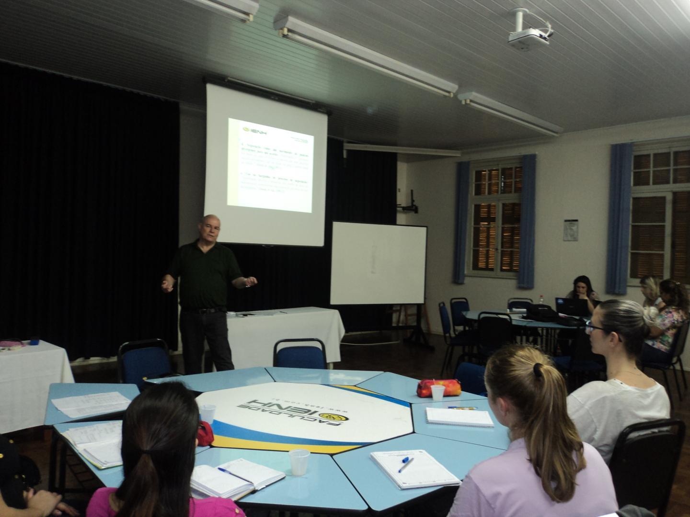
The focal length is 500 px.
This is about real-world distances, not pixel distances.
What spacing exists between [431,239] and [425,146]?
1667mm

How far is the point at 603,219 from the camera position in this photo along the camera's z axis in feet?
23.0

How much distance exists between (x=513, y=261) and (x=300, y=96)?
4299 mm

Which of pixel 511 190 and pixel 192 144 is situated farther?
pixel 511 190

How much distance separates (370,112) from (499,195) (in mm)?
2872

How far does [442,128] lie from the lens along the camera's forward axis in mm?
7238

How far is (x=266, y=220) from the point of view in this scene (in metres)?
5.74

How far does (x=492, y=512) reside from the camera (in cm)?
116

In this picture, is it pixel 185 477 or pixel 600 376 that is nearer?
pixel 185 477

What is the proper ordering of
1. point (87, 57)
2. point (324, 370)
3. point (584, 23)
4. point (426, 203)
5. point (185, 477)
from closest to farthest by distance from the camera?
point (185, 477) < point (324, 370) < point (584, 23) < point (87, 57) < point (426, 203)

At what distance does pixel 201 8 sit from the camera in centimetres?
381

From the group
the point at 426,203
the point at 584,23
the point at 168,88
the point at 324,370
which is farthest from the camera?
the point at 426,203

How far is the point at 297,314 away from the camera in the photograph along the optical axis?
18.1ft

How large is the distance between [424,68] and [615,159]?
11.4ft

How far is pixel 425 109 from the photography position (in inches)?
249

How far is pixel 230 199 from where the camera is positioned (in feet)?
17.6

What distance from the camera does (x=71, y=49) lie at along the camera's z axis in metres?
4.62

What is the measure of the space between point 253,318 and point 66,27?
3.02 meters

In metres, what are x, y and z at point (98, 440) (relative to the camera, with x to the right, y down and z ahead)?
(-0.92, 0.68, 1.86)

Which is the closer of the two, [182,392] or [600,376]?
[182,392]

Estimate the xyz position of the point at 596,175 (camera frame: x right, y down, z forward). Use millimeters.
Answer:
(3553, -1175, 7074)

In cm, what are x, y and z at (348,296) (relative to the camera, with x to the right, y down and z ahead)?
(5, 53, 710)

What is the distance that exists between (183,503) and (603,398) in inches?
57.0
